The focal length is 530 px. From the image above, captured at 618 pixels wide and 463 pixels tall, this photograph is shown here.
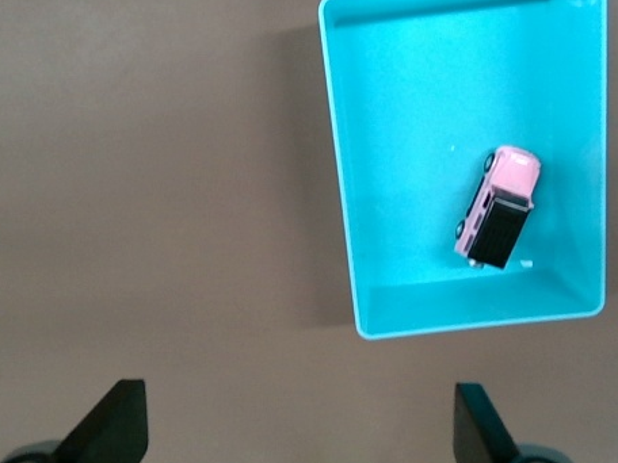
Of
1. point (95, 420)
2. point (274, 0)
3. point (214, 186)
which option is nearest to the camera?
point (95, 420)

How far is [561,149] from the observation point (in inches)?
18.74

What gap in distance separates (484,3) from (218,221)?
33.4cm

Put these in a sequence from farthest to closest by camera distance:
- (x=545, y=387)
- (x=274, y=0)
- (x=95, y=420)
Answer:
1. (x=545, y=387)
2. (x=274, y=0)
3. (x=95, y=420)

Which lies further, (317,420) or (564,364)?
(317,420)

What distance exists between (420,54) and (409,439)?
0.424m

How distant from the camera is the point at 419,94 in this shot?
1.634ft

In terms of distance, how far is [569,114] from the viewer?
0.454m

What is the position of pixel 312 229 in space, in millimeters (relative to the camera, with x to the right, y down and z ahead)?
(4, -3, 543)

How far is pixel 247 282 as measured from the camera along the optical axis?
22.23 inches

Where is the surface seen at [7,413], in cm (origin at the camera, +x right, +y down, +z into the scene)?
(-34.7, 21.0, 63.4)

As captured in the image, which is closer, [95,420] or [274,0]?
[95,420]

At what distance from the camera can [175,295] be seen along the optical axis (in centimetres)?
57.6

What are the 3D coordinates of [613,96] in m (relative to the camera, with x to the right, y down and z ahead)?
(0.293, -0.129, 0.478)

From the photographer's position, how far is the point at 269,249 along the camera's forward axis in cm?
55.3

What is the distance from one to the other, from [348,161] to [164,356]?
11.87 inches

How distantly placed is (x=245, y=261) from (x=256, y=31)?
0.231 metres

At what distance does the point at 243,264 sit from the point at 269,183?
0.303 ft

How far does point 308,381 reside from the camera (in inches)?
23.37

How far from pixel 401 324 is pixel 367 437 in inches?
7.79

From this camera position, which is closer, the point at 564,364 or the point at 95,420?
the point at 95,420

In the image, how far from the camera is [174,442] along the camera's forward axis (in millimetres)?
629

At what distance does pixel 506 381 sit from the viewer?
0.574 m
